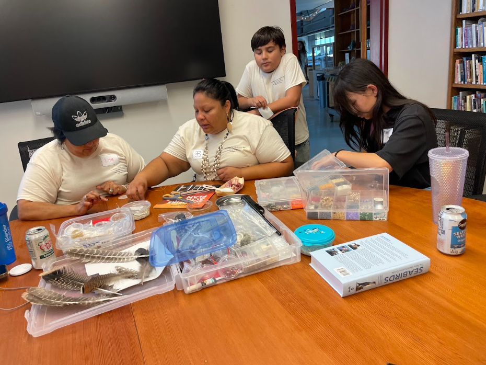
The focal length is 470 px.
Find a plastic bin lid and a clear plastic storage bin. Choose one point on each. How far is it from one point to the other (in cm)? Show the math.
Plastic bin lid: at (192, 238), depth ≈ 114.3 cm
Clear plastic storage bin: at (82, 312), depth ≈ 100.0 cm
Difference across the image ≈ 26.0 cm
Depth difference = 114.3 - 100.0 = 14.3 cm
Distance = √(difference across the image² + depth difference²) = √(26.0² + 14.3²) = 29.7 cm
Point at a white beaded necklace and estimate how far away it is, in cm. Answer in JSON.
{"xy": [217, 156], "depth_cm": 185.1}
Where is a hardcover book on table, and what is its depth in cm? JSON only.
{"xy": [368, 263], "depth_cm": 102.8}
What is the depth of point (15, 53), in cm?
236.7
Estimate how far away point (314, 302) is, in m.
0.98
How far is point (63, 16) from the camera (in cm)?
240.9
